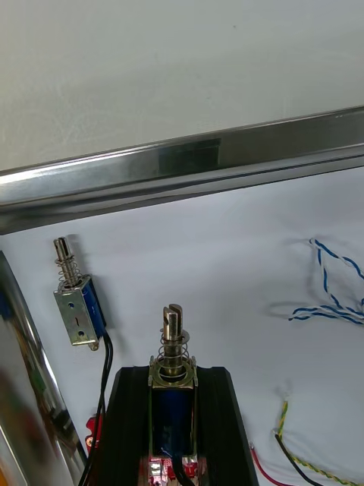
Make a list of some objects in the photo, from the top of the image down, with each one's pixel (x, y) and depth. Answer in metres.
1. blue white twisted wire: [336, 310]; 0.149 m
2. red plastic part: [90, 424]; 0.173 m
3. yellow green wire: [280, 431]; 0.173 m
4. black wire: [283, 447]; 0.176 m
5. red wire: [262, 471]; 0.182 m

